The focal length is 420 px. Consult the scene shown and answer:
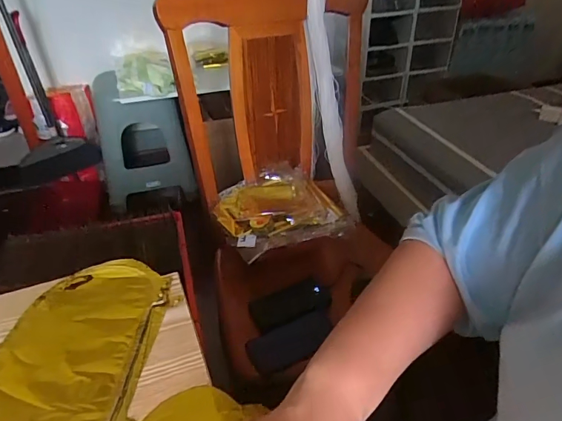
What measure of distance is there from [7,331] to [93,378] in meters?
0.122

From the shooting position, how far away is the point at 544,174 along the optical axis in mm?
272

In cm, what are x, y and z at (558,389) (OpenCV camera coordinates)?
(13.9, 9.0, 21.3)

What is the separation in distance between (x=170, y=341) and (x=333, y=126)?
0.836m

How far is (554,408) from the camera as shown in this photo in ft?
0.688

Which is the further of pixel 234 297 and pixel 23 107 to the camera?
pixel 23 107

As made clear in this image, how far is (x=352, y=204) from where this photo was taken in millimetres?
1141

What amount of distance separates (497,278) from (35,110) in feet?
6.301

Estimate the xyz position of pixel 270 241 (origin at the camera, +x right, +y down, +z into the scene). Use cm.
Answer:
(-2.2, 6.4, 88.4)

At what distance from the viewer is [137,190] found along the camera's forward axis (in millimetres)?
1888

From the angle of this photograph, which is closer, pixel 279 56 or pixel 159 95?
pixel 279 56

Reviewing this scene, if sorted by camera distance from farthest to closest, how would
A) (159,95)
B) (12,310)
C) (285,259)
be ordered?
1. (159,95)
2. (285,259)
3. (12,310)

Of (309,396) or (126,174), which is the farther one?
(126,174)

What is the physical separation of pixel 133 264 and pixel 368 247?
1.944 feet

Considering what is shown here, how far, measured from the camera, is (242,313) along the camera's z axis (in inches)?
48.19

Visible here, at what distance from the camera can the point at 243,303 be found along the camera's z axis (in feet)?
3.999

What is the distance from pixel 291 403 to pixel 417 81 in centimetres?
259.0

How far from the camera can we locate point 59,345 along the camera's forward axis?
0.389 m

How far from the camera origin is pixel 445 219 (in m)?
0.369

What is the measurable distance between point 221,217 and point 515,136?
4.509 feet

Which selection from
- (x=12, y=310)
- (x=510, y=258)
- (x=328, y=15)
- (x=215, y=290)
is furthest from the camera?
(x=215, y=290)

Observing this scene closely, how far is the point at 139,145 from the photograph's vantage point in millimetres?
2338

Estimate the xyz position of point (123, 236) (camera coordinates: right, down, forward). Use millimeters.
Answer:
(-348, 58, 938)
